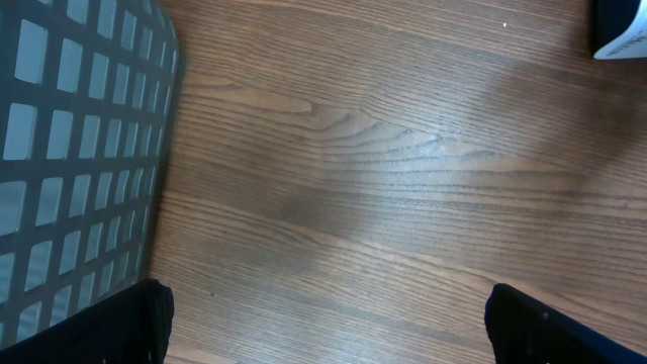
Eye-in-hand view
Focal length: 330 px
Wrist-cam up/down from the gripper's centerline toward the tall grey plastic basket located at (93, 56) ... up
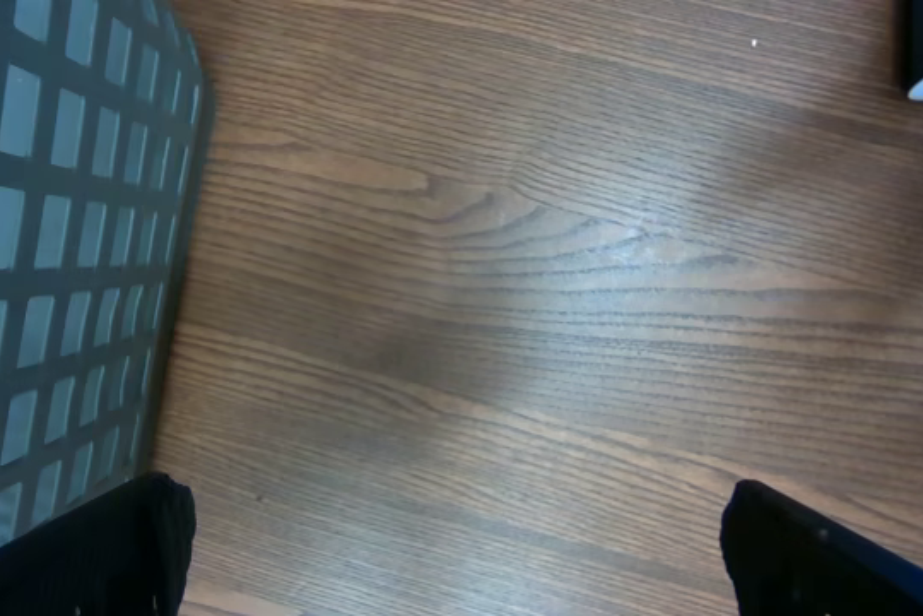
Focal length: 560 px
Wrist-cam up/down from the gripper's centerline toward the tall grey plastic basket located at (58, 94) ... up
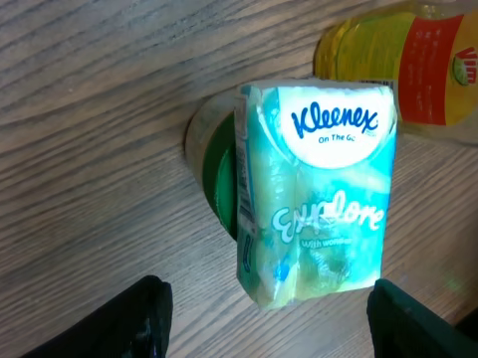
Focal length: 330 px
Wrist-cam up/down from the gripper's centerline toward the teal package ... up
